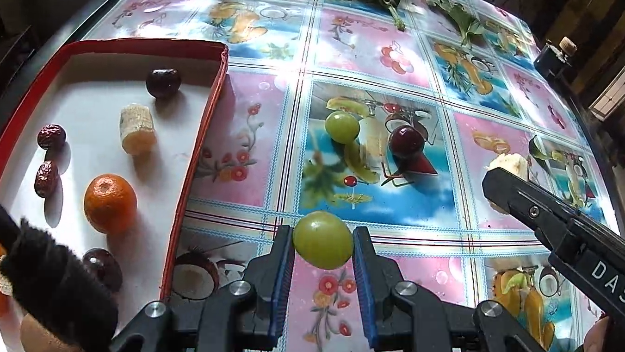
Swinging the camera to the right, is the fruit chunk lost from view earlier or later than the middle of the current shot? earlier
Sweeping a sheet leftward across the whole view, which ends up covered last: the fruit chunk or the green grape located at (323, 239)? the fruit chunk
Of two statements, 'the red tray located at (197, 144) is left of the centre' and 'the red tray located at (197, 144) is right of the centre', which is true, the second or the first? the first
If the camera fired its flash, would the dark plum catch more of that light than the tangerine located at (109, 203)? no
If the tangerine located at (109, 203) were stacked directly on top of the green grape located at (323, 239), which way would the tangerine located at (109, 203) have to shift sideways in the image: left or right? right
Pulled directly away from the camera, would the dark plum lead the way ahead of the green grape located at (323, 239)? yes
